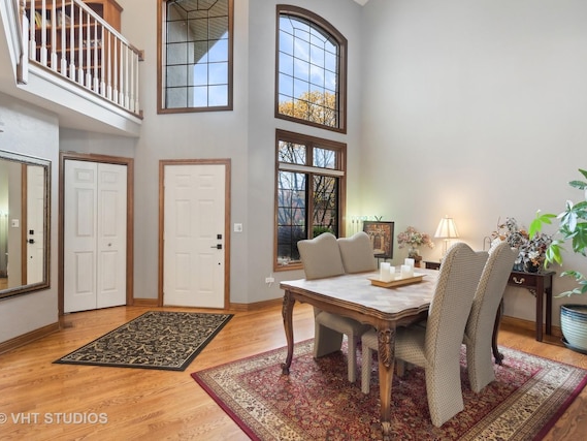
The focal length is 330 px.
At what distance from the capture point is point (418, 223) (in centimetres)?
488

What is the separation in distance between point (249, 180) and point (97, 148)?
2.05 meters

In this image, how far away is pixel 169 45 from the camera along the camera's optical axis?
467cm

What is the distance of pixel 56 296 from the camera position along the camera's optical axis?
365cm

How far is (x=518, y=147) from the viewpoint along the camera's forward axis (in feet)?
12.8

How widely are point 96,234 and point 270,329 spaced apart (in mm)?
2685

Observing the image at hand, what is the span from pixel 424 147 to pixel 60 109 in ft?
15.0

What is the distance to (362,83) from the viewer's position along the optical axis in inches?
225

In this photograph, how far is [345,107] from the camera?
18.3 feet

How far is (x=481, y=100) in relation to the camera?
4.21 meters

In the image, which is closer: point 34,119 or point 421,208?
point 34,119

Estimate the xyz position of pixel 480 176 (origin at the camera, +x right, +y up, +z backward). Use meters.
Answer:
(2.39, 0.57, -4.21)

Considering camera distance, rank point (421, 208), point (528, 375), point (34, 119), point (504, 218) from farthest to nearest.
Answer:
point (421, 208) → point (504, 218) → point (34, 119) → point (528, 375)

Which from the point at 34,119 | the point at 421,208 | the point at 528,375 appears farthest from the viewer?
the point at 421,208

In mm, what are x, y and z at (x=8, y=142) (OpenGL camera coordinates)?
(-2690, 742, -3077)

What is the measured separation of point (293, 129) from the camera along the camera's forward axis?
195 inches

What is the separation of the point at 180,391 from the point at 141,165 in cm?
327

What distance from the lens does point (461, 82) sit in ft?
14.5

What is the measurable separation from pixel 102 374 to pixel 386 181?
4452 millimetres

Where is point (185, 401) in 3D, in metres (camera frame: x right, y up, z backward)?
(-0.75, -1.25, -2.27)

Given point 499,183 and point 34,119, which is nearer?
point 34,119

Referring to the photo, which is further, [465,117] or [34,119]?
[465,117]

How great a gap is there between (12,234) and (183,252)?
1.84 meters
